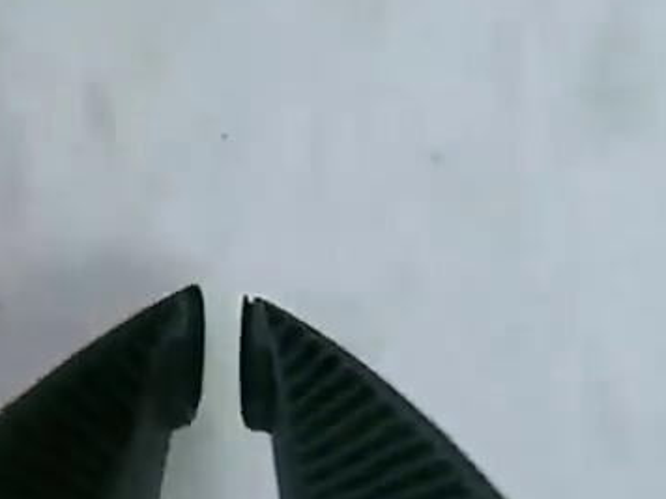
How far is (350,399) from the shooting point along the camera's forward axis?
11.4 centimetres

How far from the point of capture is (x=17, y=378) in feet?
0.57

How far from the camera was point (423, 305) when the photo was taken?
0.629 ft

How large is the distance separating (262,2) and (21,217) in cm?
7.3

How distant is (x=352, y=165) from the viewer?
0.632ft

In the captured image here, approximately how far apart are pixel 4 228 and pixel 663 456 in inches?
6.09

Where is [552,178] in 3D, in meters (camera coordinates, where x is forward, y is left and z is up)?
(0.201, -0.051, 0.017)

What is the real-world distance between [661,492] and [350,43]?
0.404ft

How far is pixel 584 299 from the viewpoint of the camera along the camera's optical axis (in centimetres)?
19.9

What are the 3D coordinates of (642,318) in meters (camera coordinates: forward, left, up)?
(0.201, -0.071, -0.016)

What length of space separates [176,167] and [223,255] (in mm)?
22

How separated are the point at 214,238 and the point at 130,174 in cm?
2.3

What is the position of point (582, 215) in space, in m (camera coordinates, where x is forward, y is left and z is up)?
(0.201, -0.058, 0.008)

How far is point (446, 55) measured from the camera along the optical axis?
200 millimetres

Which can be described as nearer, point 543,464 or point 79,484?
point 79,484

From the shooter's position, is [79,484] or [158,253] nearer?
[79,484]

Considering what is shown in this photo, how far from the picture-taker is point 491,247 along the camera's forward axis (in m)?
0.20

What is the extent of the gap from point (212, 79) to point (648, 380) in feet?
0.40

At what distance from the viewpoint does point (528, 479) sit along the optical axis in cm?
19.1

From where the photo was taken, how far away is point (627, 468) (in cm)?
19.6
